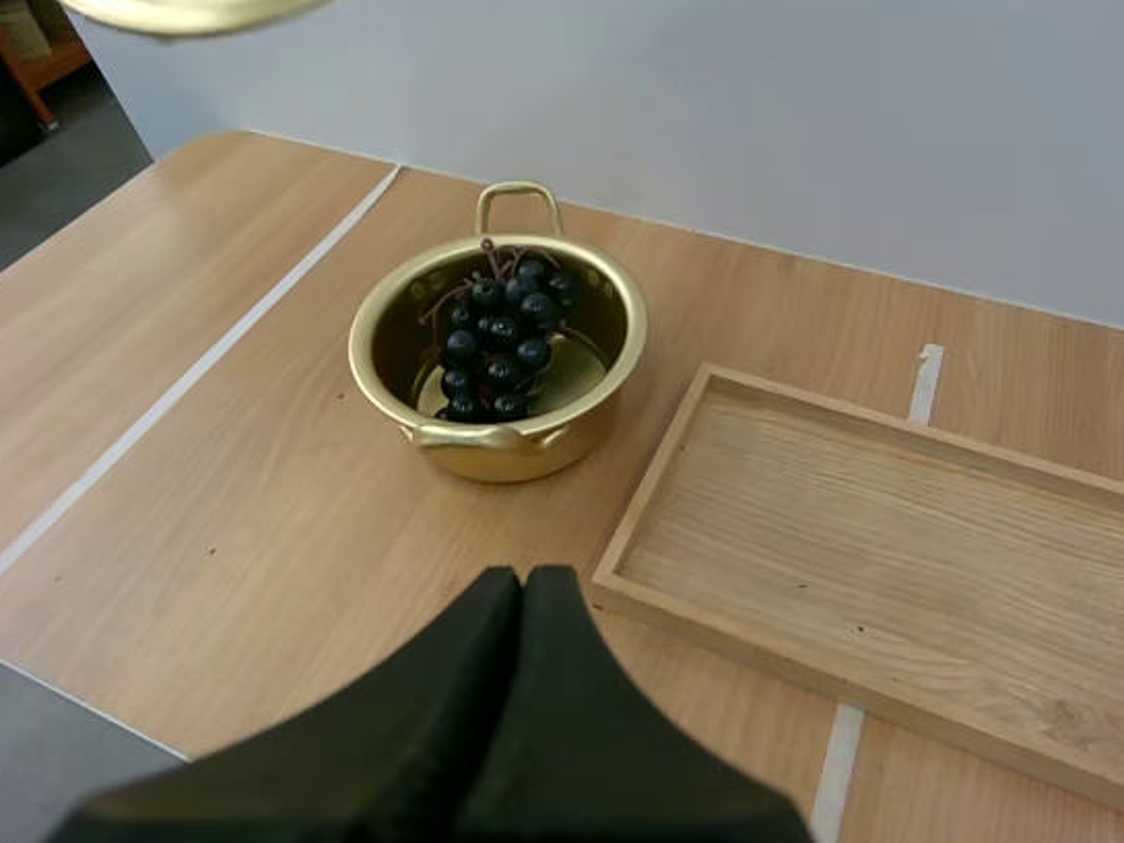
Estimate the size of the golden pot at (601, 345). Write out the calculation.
Real size ≈ 16.0 cm
Opposite edges: (420, 255), (600, 440)
Size in pixels = √((600 − 420)² + (440 − 255)²) = 258 px
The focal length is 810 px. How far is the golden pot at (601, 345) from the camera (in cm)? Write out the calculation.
Distance = focal length × real size / size in pixels = 810 × 16.0 / 258 = 50.2 cm
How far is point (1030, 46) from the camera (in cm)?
42.6
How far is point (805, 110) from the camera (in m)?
0.51
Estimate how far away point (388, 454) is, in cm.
47.9
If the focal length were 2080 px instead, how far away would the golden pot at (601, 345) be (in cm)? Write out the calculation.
Distance = focal length × real size / size in pixels = 2080 × 16.0 / 258 = 129.0 cm
